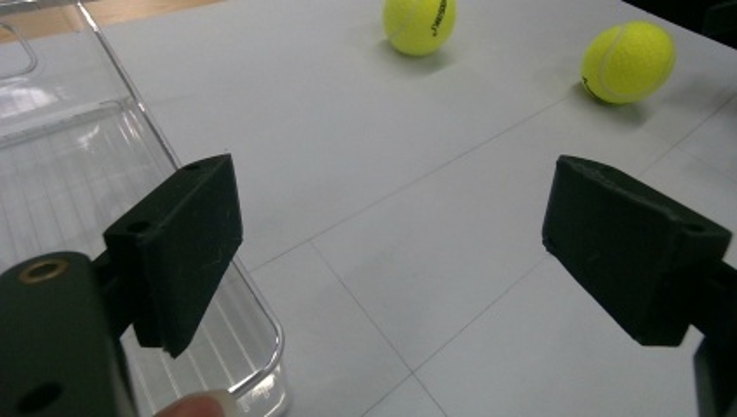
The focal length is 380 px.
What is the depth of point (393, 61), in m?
0.350
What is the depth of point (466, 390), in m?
0.179
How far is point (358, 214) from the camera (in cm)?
23.5
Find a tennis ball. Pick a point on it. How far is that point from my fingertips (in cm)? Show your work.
Where the fingertips would meet: pixel (385, 192), depth ≈ 10.8 cm
Tennis ball: pixel (628, 63), depth ≈ 30.2 cm
Forward = object depth − fingertip depth = 30.2 − 10.8 = 19.4 cm
Right of the fingertips ≈ 20.5 cm
Down from the fingertips ≈ -11.3 cm
Total distance = √(forward² + right² + down²) = √(19.4² + 20.5² + (-11.3)²) = 30.4 cm
